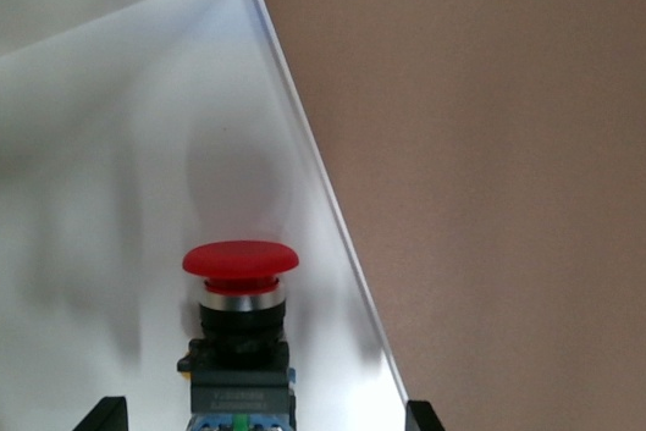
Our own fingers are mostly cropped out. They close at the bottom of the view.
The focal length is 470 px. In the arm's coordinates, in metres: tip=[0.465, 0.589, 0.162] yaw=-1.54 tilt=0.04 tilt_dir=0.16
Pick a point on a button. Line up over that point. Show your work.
Button: pixel (238, 354)
Where the gripper would land: (271, 412)
Error right in the picture ≈ -0.010 m
Error up in the picture ≈ 0.022 m
Picture right, in the arm's axes = (cos(yaw), sin(yaw)) = (cos(-1.54), sin(-1.54)) = (0.031, -1.000)
Picture up, in the arm's axes = (-sin(yaw), cos(yaw)) = (1.000, 0.031)
Move = error right * picture right + error up * picture up = -0.010 * (0.031, -1.000) + 0.022 * (1.000, 0.031) = (0.022, 0.011) m
New position = tip + move = (0.465, 0.589) + (0.022, 0.011) = (0.487, 0.600) m
Distance to move = sqrt(0.022^2 + 0.011^2) = 0.025 m
Lined up before moving (within 0.02 m)? 0.025 >= 0.02, so no
